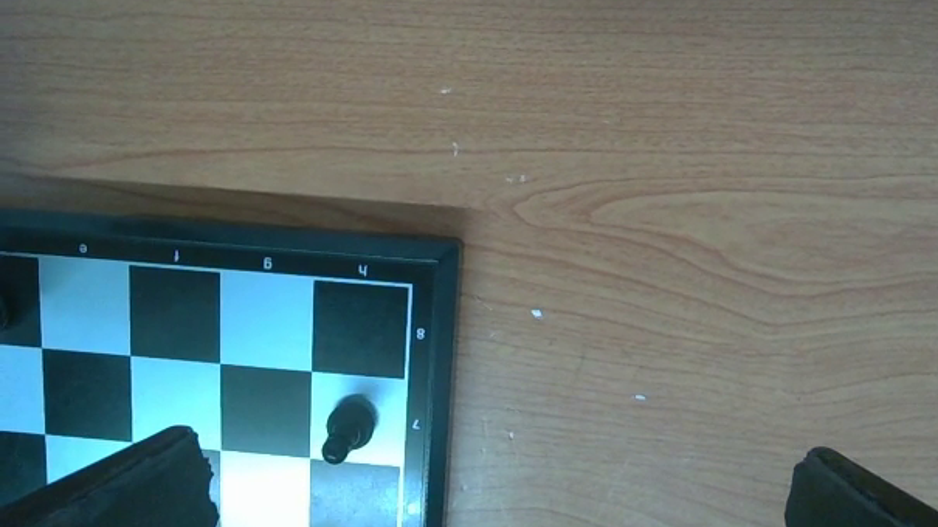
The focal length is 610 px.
the board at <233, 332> forward offset from the fingertips along the gripper's axis	9.9 cm
the black pawn at <352, 417> forward offset from the fingertips along the gripper's axis	8.6 cm
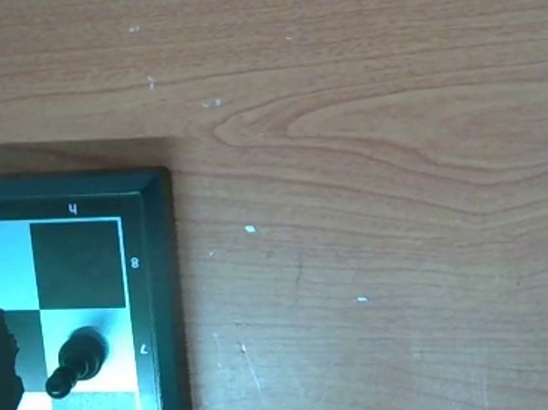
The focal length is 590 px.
the black pawn forward offset from the fingertips along the gripper's axis	7.8 cm
the board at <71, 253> forward offset from the fingertips along the gripper's axis	9.3 cm
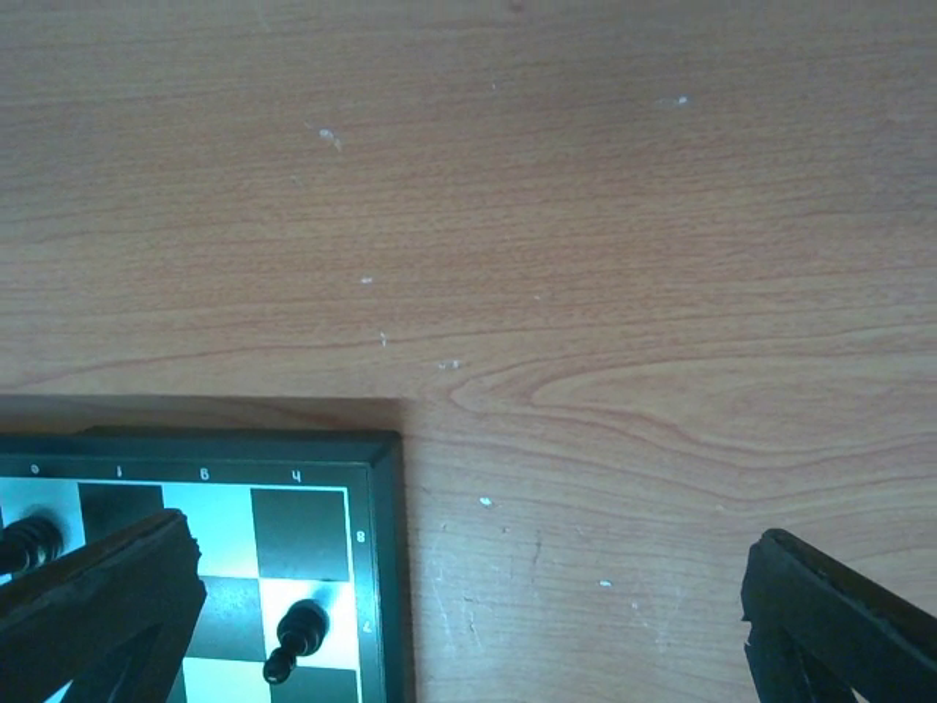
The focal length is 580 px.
the black pawn at <303, 626> forward offset from the fingertips along the gripper's axis	5.5 cm
the board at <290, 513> forward offset from the fingertips along the gripper's axis	7.0 cm
